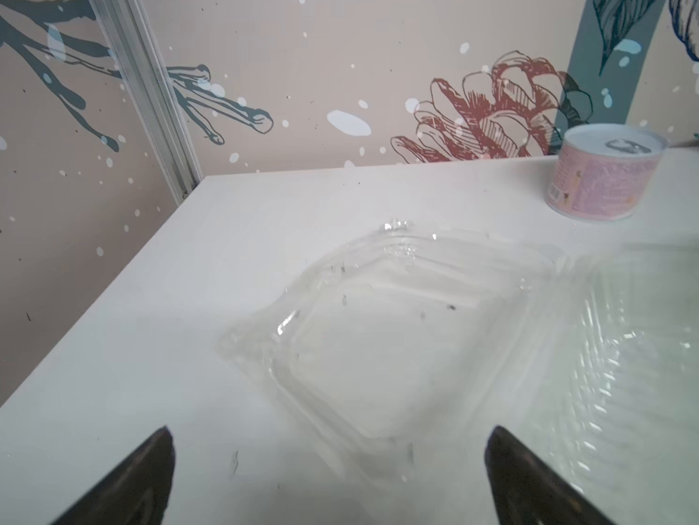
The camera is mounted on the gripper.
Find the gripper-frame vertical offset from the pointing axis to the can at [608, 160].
Up by 1.5in
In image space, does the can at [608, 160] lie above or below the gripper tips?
Above
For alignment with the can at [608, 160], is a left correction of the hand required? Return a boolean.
False
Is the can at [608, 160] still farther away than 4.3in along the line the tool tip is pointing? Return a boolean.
True
